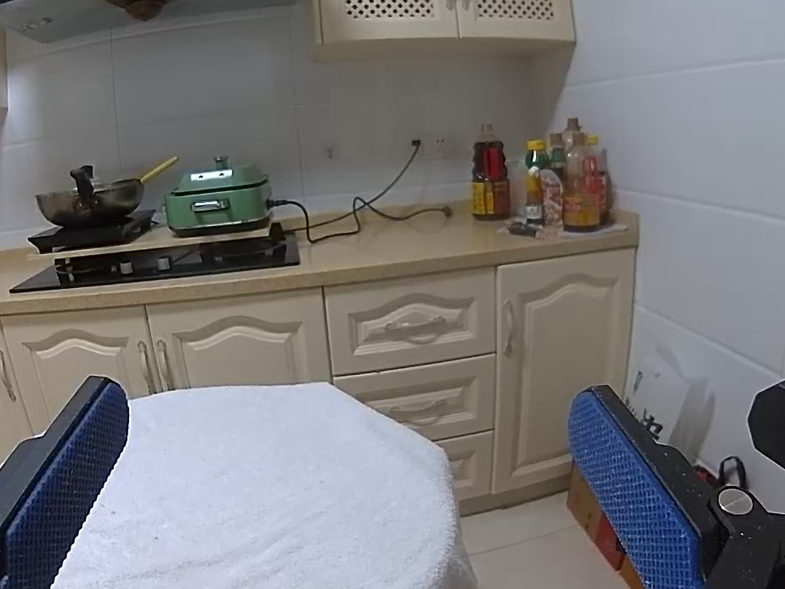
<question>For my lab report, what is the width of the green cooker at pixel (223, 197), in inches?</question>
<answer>6.3 in or so.</answer>
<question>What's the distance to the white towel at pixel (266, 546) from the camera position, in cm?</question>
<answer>Maybe 37.7 cm.</answer>
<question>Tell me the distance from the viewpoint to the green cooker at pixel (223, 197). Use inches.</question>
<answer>Looks like 50.2 in.</answer>
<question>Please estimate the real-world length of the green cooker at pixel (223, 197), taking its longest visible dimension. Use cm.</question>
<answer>Roughly 26.9 cm at its longest.</answer>
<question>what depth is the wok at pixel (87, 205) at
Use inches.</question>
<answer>The camera is 49.9 in from the wok at pixel (87, 205).</answer>
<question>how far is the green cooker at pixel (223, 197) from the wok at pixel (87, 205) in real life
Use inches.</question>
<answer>14.8 in</answer>
